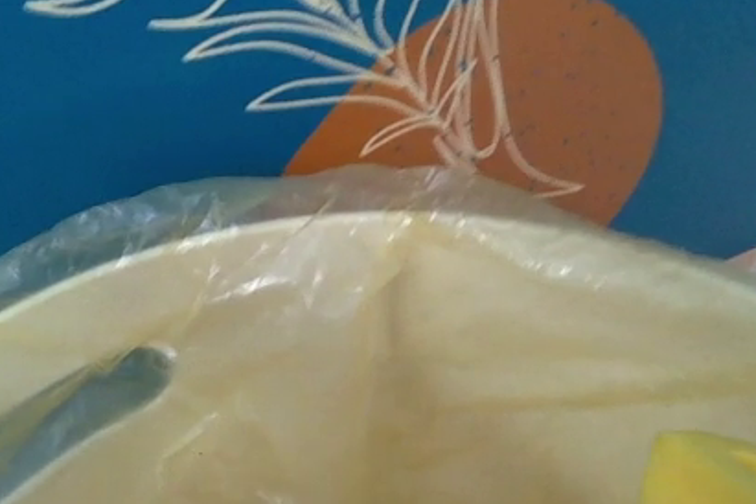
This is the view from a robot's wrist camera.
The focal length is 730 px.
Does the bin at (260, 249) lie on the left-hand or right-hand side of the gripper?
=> left
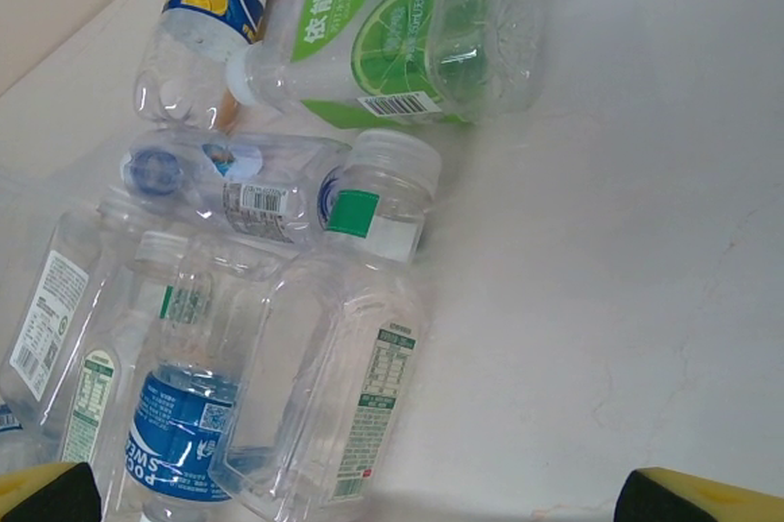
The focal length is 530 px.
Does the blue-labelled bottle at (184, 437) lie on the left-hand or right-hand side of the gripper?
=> left
